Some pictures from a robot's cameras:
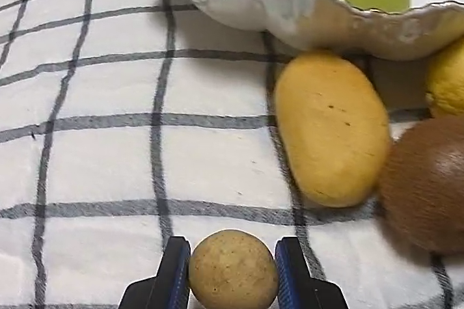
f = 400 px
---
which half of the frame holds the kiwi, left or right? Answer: Right.
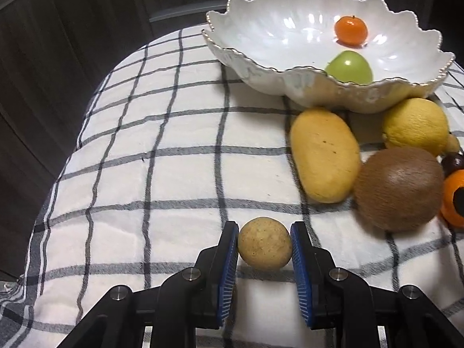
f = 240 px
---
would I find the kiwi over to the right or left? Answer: Right.
